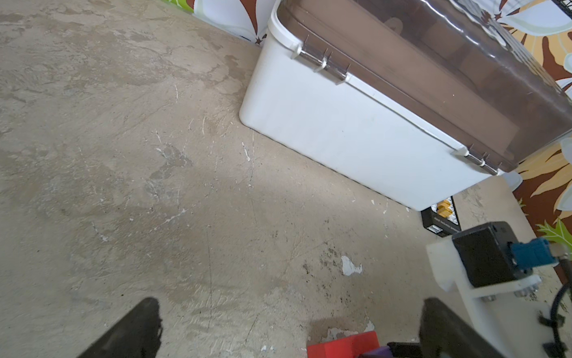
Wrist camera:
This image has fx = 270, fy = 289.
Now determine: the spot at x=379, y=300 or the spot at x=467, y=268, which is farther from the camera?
the spot at x=379, y=300
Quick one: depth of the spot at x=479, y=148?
30.3 cm
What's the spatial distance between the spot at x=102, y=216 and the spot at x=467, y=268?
26.9 cm
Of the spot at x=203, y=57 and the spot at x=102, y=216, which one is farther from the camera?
the spot at x=203, y=57
